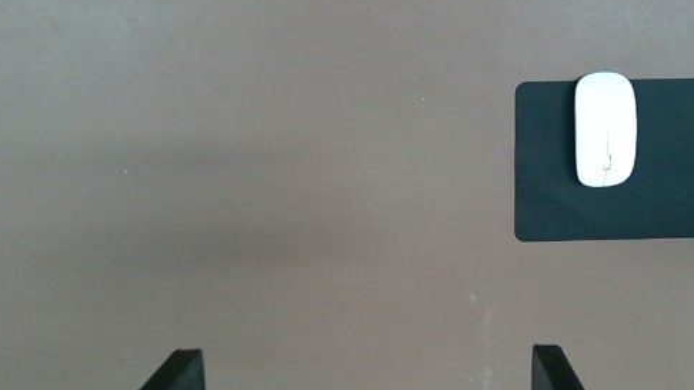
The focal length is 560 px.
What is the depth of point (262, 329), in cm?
58.4
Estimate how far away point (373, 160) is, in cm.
55.4
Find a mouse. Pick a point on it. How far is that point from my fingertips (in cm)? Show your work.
Where the fingertips would meet: at (371, 357), depth ≈ 16.4 cm
Mouse: at (606, 99), depth ≈ 52.6 cm
Ahead = object depth − fingertip depth = 52.6 − 16.4 = 36.2 cm
Right of the fingertips ≈ 20.1 cm
Down from the fingertips ≈ -10.8 cm
Straight-line distance = √(ahead² + right² + down²) = √(36.2² + 20.1² + (-10.8)²) = 42.8 cm
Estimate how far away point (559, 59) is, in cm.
53.7
